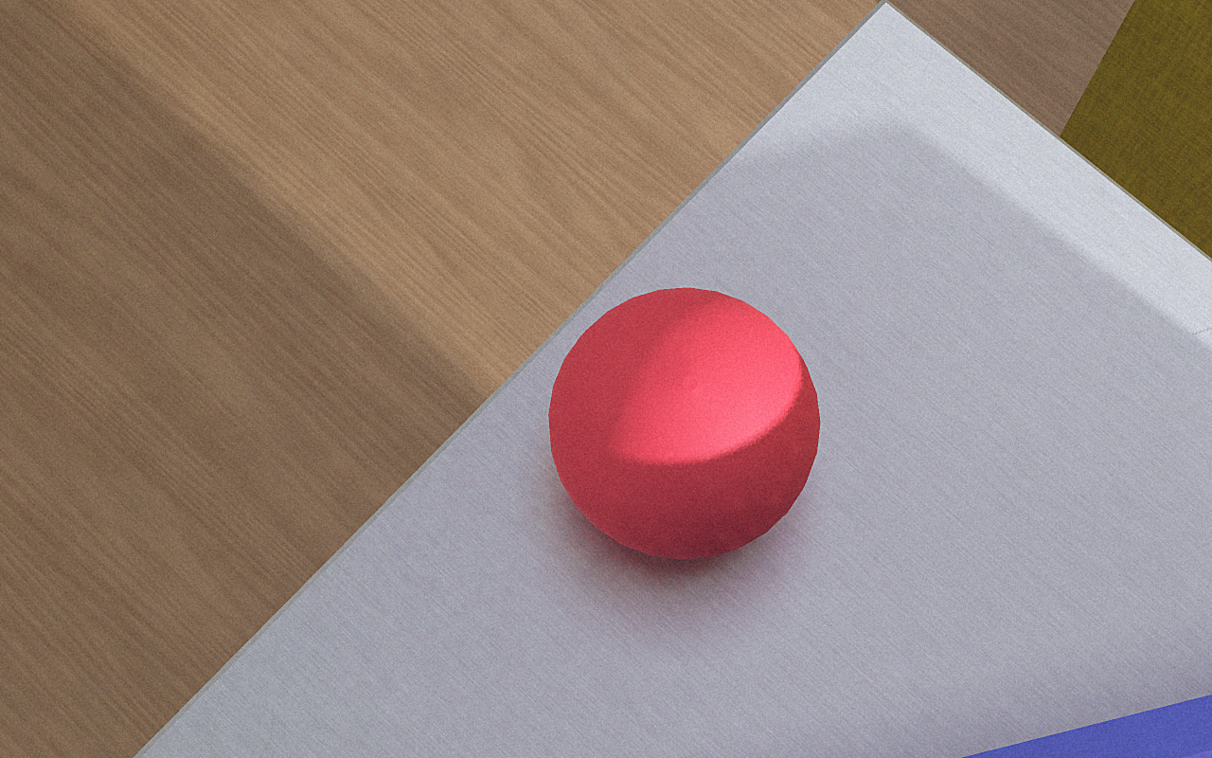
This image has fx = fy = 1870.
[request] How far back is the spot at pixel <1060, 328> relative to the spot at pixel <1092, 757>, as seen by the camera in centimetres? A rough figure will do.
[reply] Looks like 15 centimeters.
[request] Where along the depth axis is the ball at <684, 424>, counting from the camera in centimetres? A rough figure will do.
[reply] 45 centimeters from the camera.
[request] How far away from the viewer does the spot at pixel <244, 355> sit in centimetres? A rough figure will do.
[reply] The spot at pixel <244, 355> sits about 139 centimeters away.
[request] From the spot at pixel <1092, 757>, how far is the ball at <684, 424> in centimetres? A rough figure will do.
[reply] Around 13 centimeters, point to point.
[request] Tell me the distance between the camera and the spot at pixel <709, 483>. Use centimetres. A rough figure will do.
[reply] Approximately 45 centimeters.
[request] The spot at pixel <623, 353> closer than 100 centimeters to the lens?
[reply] Yes
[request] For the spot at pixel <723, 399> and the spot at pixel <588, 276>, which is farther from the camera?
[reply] I think the spot at pixel <588, 276>.
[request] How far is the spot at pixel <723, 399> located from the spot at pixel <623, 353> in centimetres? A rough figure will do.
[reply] Estimated: 3 centimeters.
